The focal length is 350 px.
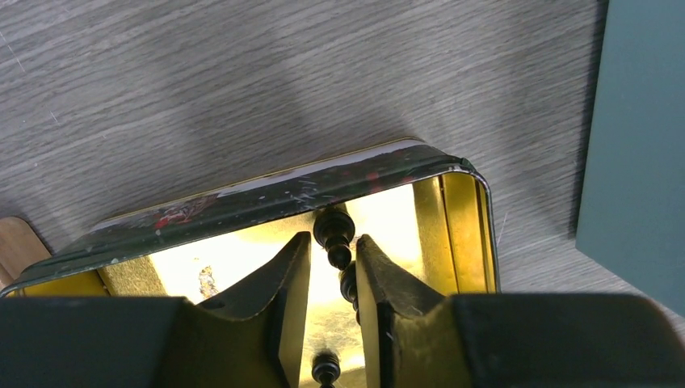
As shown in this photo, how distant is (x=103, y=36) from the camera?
0.457ft

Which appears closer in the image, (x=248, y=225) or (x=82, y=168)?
(x=248, y=225)

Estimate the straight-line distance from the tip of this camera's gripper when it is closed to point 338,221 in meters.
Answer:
0.01

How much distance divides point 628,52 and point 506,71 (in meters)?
0.04

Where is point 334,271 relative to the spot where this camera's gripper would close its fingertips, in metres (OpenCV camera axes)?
(0.001, 0.019, 0.027)

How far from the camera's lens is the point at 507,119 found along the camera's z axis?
0.16 metres

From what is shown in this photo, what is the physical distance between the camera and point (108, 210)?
16.1 cm

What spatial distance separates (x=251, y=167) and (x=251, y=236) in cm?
3.3

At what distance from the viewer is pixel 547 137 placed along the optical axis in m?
0.17

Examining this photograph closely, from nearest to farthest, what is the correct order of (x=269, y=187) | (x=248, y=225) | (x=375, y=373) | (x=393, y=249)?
(x=375, y=373) < (x=248, y=225) < (x=269, y=187) < (x=393, y=249)

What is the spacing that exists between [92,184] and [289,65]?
104 mm

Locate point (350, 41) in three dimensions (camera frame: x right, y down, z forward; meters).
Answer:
(0.005, -0.066, 0.146)

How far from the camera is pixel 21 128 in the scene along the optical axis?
0.15 m

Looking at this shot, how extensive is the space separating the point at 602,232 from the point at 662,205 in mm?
33

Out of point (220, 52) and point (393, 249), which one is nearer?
point (220, 52)

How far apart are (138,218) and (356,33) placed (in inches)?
4.72

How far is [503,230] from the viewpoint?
179 millimetres

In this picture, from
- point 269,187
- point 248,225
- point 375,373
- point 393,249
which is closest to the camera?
point 375,373

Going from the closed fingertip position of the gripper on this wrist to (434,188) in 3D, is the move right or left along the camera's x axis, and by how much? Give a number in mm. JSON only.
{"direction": "right", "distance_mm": 48}

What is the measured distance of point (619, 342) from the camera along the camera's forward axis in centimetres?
3.1

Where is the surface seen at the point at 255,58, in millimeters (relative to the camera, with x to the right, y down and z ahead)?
(-35, -58, 146)

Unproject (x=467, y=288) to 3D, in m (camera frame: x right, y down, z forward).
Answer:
(0.065, 0.045, 0.175)

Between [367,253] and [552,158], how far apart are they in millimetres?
115

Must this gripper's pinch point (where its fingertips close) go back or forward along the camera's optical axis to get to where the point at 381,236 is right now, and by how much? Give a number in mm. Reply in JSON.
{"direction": "forward", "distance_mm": 21}

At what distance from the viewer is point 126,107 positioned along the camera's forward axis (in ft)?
0.49

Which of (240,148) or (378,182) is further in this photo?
(240,148)

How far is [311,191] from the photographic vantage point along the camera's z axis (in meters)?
0.12
